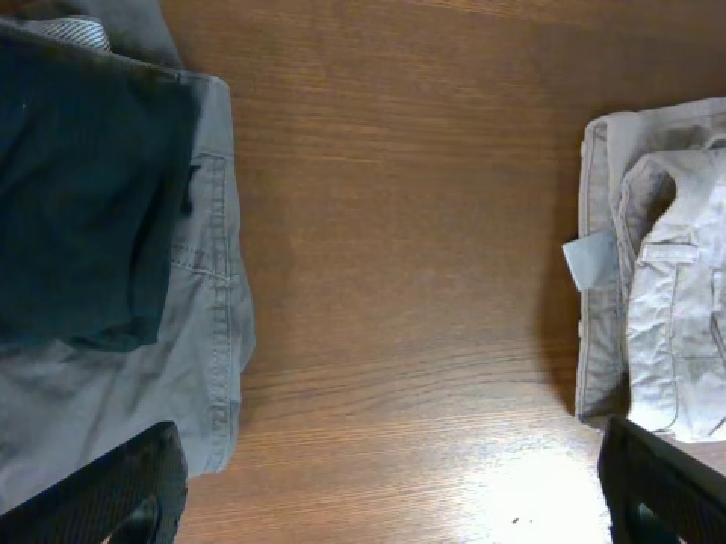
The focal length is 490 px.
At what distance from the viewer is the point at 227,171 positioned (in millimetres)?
273

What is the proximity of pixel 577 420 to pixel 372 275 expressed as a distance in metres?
0.20

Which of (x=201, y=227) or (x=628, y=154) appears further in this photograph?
(x=628, y=154)

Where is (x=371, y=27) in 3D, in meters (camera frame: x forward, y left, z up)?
(0.319, -0.006, 0.159)

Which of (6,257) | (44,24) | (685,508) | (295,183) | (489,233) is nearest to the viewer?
(685,508)

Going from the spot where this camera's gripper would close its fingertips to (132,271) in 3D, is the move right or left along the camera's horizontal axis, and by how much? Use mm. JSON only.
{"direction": "left", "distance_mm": 104}

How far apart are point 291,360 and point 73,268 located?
0.479 ft

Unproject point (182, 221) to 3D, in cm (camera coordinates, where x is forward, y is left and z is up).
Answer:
(25.4, 9.0, 2.6)

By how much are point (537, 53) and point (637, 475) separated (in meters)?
0.34

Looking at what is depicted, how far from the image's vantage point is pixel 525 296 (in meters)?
0.35

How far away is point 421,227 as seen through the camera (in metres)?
0.34

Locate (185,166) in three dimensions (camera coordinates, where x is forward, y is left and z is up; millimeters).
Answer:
(246, 86, 51)

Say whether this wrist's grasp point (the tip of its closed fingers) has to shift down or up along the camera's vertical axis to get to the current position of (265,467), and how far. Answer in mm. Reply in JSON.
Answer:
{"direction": "down", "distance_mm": 93}

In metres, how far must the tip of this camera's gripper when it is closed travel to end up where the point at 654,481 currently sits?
0.04

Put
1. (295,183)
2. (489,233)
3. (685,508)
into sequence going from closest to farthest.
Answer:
(685,508) < (295,183) < (489,233)

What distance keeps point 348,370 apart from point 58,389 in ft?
0.53

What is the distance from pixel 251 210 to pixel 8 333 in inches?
5.63

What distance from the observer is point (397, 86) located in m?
0.33

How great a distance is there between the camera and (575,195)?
1.175 feet

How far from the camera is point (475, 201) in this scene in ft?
1.12

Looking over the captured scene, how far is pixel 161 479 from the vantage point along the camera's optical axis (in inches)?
3.48

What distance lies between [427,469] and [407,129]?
0.24 metres

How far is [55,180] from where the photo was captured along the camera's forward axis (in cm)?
21.4

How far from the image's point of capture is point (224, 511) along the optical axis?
12.53 inches

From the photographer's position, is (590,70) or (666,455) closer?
(666,455)

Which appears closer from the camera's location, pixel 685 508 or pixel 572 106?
pixel 685 508

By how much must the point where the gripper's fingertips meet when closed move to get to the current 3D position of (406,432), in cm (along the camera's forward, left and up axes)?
(24.6, -2.5, -7.8)
